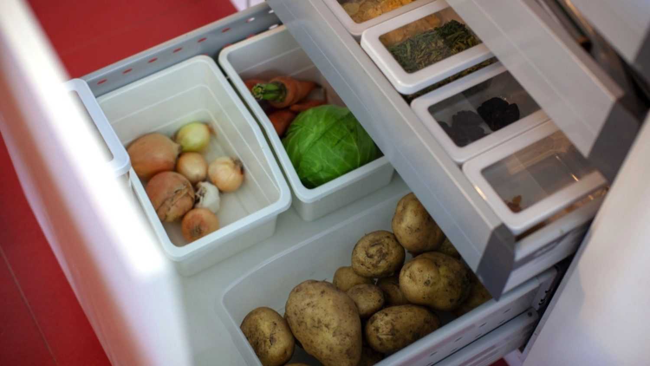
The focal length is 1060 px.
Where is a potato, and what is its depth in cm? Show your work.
Location: (435, 281)
Endpoints: (400, 276), (470, 286)
Span in the image = √((470 - 400)² + (286 - 276)²) = 71 px
Actual span ≈ 9.9 cm
Depth = focal length × actual span / span in the image = 1060 × 9.9 / 71 = 147.8 cm
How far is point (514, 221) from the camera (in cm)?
122.7
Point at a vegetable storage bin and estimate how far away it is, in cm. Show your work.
Location: (230, 140)
Endpoints: (160, 71), (249, 245)
Span in the image = √((249 - 160)² + (245 - 71)²) = 195 px
Actual span ≈ 31.8 cm
Depth = focal length × actual span / span in the image = 1060 × 31.8 / 195 = 172.9 cm
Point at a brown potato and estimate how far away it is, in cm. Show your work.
Location: (399, 327)
Endpoints: (366, 337), (437, 316)
Span in the image = √((437 - 366)² + (337 - 316)²) = 74 px
Actual span ≈ 10.3 cm
Depth = focal length × actual span / span in the image = 1060 × 10.3 / 74 = 147.5 cm
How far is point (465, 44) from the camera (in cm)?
134.5
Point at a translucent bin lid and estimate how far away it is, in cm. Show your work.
Location: (533, 177)
Endpoints: (474, 186), (596, 170)
Span in the image = √((596 - 474)² + (186 - 170)²) = 123 px
Actual span ≈ 14.7 cm
Depth = focal length × actual span / span in the image = 1060 × 14.7 / 123 = 126.7 cm
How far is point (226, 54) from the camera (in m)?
1.74
